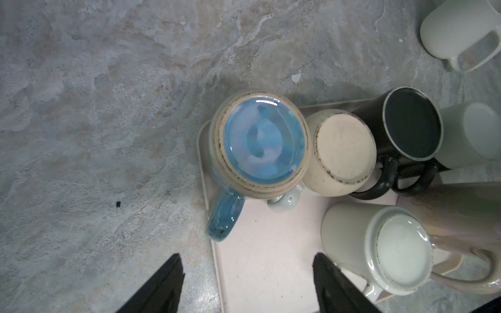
Q1. Would light from a torch held at the blue-glazed mug seen at (260,140) have to travel left or right across the picture to reach the white mug seen at (374,237)?
A1. Right

Q2. If the gripper visits the white mug seen at (374,237) and then comes home, is the outward part of the trip rightward as seen from the wrist camera?
A2. Yes

Q3. If the photo is cropped starting at the upper edge, would the blue-glazed mug seen at (260,140) be removed before the white mug seen at (374,237)?
A3. Yes

Q4. Reading the image line by line, starting at the top like a page of text, which of the white mug seen at (374,237) or the blue-glazed mug seen at (260,140) comes earlier?
A4. The blue-glazed mug

